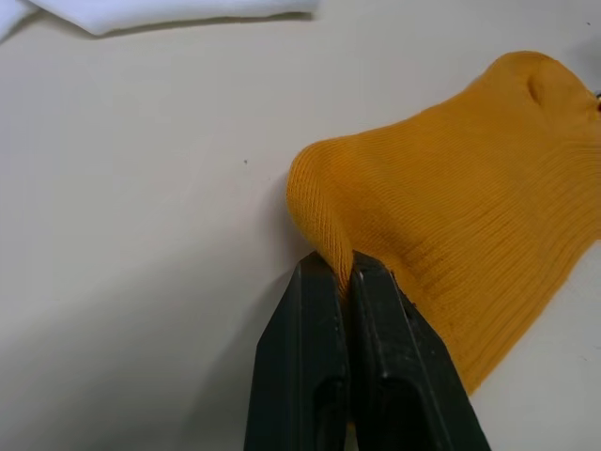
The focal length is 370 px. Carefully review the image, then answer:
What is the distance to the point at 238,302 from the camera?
0.10 meters

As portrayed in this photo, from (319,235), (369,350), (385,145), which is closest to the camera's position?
(369,350)

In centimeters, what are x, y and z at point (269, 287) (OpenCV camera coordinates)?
(-0.8, 1.7, 9.9)

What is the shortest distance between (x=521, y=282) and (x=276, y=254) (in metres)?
0.07

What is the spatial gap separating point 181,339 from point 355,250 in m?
0.05

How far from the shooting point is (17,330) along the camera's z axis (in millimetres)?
82

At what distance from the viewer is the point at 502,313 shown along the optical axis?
100mm

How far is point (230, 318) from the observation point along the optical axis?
0.09 meters

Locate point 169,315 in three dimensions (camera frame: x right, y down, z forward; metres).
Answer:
(-0.032, 0.022, 0.091)

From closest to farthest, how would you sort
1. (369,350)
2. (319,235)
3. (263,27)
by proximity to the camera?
(369,350)
(319,235)
(263,27)

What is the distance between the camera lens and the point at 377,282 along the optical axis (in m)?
0.07

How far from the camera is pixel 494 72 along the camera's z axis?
17.2 centimetres

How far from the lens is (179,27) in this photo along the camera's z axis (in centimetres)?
15.2

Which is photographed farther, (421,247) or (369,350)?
(421,247)

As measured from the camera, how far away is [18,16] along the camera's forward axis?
0.412 ft

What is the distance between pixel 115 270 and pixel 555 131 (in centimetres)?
17.9

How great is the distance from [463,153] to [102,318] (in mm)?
126

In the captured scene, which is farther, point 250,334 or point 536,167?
point 536,167

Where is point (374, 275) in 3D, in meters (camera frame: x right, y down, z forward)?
(0.015, 0.010, 0.075)

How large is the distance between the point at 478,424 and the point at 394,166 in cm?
8.1

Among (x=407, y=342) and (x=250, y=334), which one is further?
(x=250, y=334)

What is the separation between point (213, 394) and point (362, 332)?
4.1 cm

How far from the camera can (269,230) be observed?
10.9cm
